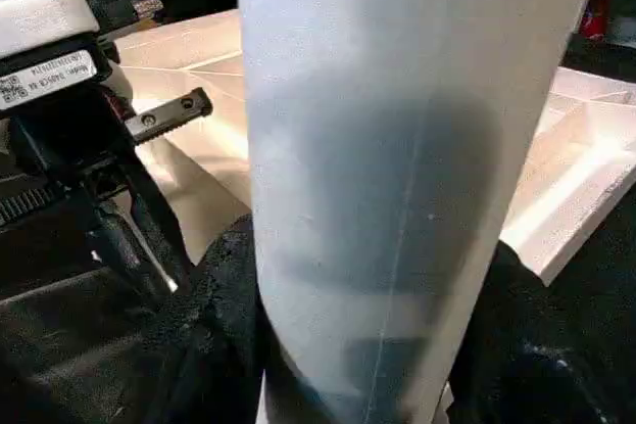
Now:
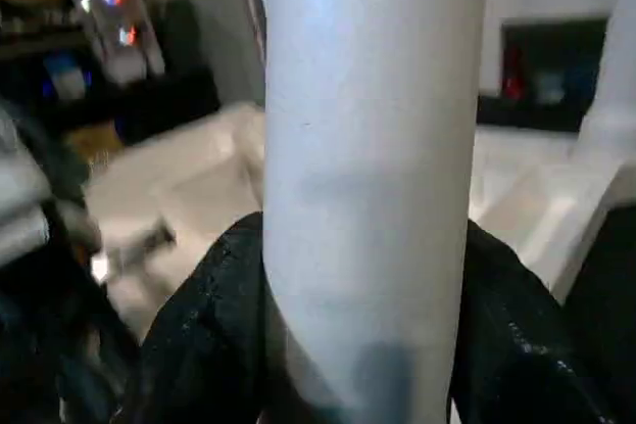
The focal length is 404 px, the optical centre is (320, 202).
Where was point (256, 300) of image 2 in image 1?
on the gripper
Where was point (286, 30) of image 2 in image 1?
moved
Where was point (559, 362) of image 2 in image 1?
on the gripper
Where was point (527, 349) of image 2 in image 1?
on the gripper
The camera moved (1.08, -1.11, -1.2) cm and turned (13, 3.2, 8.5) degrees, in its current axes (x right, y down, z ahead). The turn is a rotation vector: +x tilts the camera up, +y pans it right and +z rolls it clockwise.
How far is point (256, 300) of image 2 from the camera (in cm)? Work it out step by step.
In image 1: it moves with the camera, so can't triangulate
Depth ≈ 7.4 cm
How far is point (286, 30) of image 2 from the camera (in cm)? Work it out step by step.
In image 1: it moved, so can't triangulate
Depth ≈ 6.8 cm
